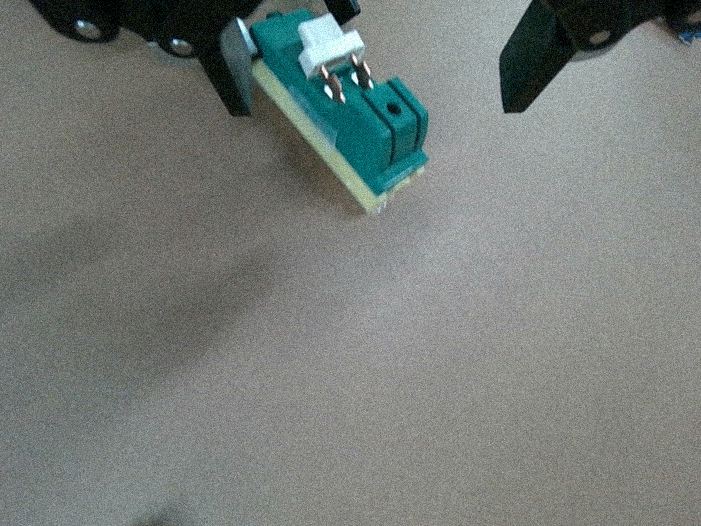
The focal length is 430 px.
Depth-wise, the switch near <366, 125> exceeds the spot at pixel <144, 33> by 10.9 cm.
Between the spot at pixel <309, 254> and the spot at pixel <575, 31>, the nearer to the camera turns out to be the spot at pixel <575, 31>.
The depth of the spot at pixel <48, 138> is 19.8 cm.
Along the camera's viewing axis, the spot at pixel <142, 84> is 22.6 cm out.
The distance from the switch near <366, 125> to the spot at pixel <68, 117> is 14.6 cm.
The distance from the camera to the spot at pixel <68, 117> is 20.5 cm.
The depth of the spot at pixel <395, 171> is 23.5 cm.
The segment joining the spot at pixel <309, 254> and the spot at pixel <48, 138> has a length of 13.5 cm.
